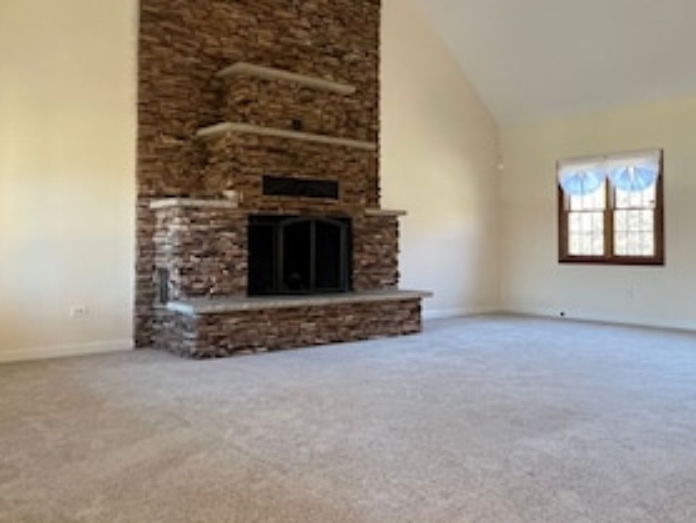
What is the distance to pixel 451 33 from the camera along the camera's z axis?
8.24m

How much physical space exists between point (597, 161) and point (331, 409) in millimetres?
5647

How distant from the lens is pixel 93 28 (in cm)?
585

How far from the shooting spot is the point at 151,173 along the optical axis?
20.4 ft

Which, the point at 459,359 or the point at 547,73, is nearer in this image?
the point at 459,359

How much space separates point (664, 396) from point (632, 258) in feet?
13.4

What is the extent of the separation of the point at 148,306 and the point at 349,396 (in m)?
2.78

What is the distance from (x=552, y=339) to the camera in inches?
259

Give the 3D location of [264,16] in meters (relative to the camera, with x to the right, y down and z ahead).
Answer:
(-0.89, -2.65, 6.91)

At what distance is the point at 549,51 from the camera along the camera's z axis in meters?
7.58

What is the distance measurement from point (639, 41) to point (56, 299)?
633cm

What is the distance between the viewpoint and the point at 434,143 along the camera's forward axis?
8429 millimetres

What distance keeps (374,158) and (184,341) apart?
3.09 m

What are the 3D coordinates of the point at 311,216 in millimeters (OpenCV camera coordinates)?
(-364, -491, 6778)

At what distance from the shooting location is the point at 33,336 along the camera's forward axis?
223 inches

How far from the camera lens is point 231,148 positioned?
624cm

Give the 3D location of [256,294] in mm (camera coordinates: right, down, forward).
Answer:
(-885, 292, 6507)

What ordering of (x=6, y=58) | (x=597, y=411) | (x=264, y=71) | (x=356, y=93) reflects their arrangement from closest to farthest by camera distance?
(x=597, y=411) < (x=6, y=58) < (x=264, y=71) < (x=356, y=93)

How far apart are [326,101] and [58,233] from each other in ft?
10.1

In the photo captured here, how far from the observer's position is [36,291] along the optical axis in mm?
5656

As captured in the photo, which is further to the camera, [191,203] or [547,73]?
[547,73]

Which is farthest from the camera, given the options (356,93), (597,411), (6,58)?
(356,93)
